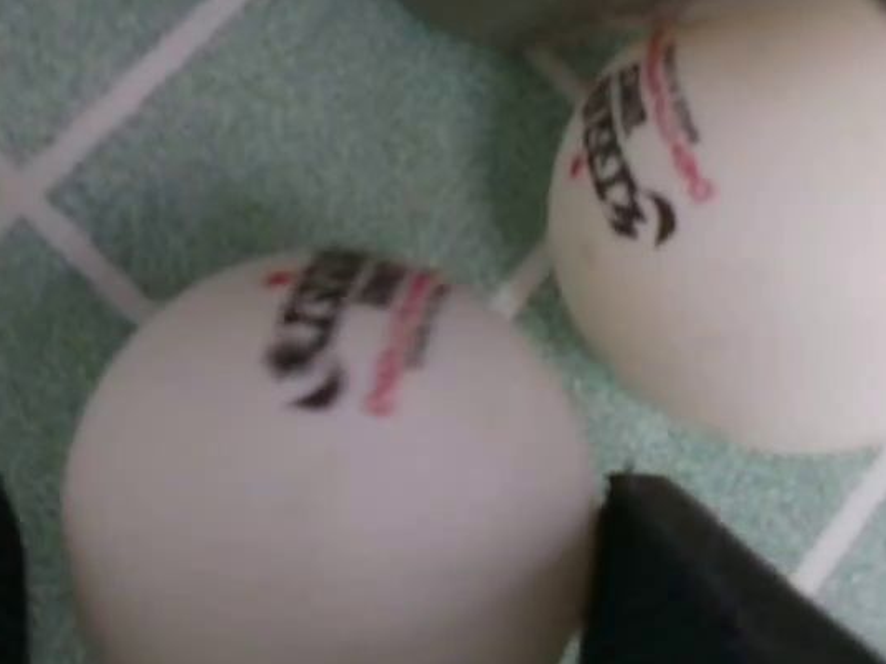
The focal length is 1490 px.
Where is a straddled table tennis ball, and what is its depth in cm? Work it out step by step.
Position in the image: (333, 486)
Endpoints: (63, 518), (592, 518)
Size in pixels = 592 - 63 = 529 px
Real size ≈ 3.7 cm
Depth = focal length · real size / size in pixels = 1490 · 3.7 / 529 = 10.4 cm
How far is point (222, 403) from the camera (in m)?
0.101
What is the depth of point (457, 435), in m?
0.101
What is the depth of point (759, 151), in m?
0.116
